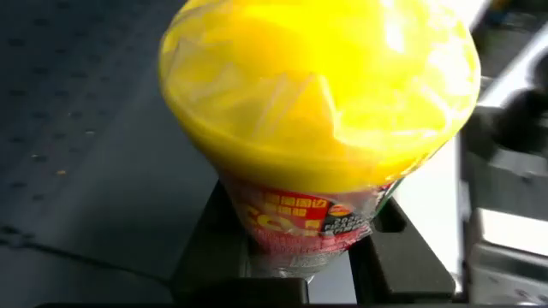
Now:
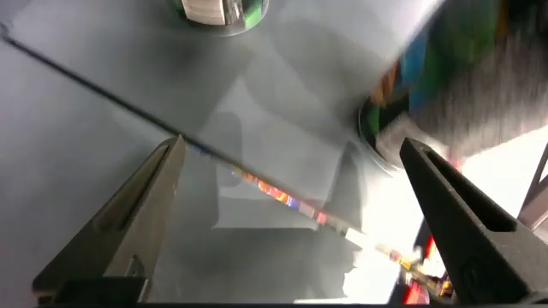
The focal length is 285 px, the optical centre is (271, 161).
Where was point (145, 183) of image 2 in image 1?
on the gripper
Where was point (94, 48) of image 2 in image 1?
[101, 235]
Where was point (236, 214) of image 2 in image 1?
out of view
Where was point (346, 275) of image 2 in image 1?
out of view
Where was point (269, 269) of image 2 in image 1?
out of view
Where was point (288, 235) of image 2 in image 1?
out of view
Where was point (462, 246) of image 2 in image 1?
on the gripper
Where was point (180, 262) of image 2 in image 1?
out of view
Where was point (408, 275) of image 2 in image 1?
out of view
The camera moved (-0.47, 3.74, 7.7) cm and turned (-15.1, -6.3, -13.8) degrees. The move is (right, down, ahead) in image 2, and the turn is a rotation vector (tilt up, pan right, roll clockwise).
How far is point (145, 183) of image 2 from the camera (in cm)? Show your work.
Same point in image 1: it moves with the camera, so can't triangulate
Depth ≈ 9.4 cm
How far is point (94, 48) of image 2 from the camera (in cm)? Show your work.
Same point in image 1: (101, 235)
Lens distortion: small
Corrected for the turn = (101, 235) rotated by (15.1, 6.3, 13.8) degrees = (140, 121)
Disparity in y = 121 − 48 = 73 px
Pixels from centre = 121 − 161 = -40 px
Depth = (focal length × move down − pixels from centre × move ahead) / disparity = (285 × 3.74 − (-40) × 7.7) / 73 = (1065.9 − (-308)) / 73 = 1373.9 / 73 = 18.8 cm
